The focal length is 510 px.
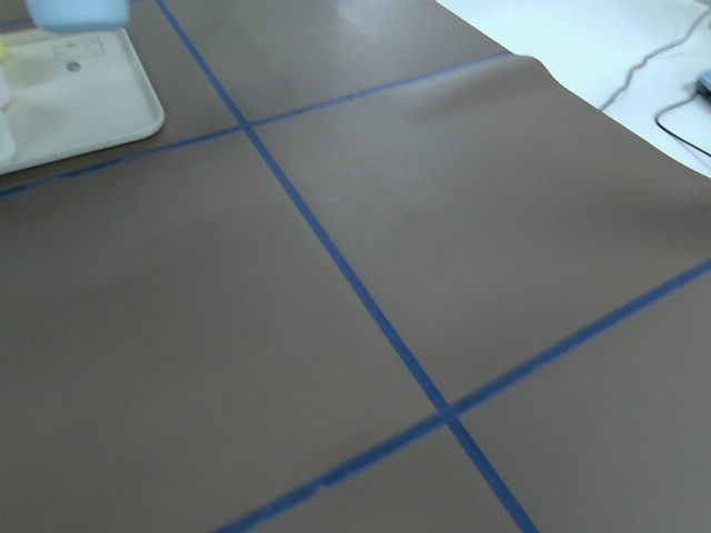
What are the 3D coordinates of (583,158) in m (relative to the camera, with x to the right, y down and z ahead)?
(0.252, -0.118, 0.570)

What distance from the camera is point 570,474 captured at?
0.343 meters

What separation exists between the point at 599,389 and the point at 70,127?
0.602m

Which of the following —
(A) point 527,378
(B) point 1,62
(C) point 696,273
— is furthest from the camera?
(B) point 1,62

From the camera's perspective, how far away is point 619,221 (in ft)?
1.654

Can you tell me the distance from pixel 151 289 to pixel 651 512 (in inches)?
15.90

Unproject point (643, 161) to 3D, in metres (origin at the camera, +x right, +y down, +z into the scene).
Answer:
(0.318, -0.115, 0.569)

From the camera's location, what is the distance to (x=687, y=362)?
40.1 cm

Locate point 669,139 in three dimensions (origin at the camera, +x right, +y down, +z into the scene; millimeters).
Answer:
(475, -191, 778)

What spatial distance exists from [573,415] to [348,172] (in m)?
0.318

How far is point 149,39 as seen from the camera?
0.729 metres

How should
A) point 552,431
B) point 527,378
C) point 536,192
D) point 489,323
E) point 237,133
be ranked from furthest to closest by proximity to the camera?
point 237,133 > point 536,192 > point 489,323 > point 527,378 > point 552,431

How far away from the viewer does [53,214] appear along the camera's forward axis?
495mm

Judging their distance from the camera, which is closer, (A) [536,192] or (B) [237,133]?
(A) [536,192]

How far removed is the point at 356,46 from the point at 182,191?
1.190 feet

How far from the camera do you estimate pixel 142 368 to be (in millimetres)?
388

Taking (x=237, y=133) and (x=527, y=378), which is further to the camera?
(x=237, y=133)

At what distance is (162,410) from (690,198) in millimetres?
539

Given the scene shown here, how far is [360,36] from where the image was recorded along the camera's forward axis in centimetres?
75.2

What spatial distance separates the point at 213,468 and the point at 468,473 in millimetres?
169

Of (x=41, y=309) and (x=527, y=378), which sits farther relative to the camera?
(x=41, y=309)

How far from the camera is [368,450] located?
0.351m

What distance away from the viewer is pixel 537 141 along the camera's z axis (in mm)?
589
